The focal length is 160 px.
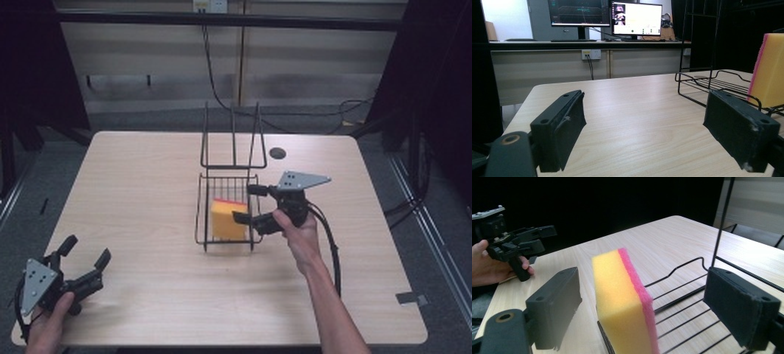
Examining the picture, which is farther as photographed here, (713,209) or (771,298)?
(713,209)

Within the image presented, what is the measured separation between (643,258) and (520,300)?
0.278 m

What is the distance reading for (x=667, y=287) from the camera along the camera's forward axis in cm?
29.2

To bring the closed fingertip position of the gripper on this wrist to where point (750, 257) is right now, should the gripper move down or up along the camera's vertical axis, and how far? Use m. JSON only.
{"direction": "up", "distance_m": 0.025}

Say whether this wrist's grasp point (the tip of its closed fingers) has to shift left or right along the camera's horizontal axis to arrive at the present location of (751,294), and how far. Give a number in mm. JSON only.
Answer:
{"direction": "right", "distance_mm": 43}

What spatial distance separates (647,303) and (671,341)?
153mm

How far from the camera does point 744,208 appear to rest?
1.175 metres

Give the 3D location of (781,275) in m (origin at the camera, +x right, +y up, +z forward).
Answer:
(0.266, -0.017, 0.274)

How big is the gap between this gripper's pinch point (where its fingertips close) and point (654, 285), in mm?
199

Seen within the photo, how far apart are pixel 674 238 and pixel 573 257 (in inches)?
11.31

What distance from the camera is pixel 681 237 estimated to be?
448mm

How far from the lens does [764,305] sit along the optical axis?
0.202 ft

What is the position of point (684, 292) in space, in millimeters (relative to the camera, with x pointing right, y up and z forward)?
(99, -46, 277)

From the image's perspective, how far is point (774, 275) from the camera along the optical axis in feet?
0.908

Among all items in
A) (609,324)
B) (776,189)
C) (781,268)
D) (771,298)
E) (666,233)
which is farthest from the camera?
(776,189)

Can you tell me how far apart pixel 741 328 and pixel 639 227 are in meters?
0.503

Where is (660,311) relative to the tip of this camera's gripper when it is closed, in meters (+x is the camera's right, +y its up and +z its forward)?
(0.044, -0.064, 0.139)

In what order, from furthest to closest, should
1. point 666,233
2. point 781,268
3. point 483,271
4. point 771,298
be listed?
point 666,233 > point 483,271 > point 781,268 > point 771,298

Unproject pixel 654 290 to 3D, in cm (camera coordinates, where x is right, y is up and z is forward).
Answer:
(5.0, -4.6, 29.2)

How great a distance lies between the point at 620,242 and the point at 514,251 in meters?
0.266

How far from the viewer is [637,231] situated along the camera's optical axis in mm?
527

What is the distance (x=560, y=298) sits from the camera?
0.241ft

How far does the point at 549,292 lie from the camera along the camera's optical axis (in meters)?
0.070

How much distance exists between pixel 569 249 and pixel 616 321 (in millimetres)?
446

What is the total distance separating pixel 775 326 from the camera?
6.2cm

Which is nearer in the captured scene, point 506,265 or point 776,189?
point 506,265

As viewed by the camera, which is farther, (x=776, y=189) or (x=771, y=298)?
(x=776, y=189)
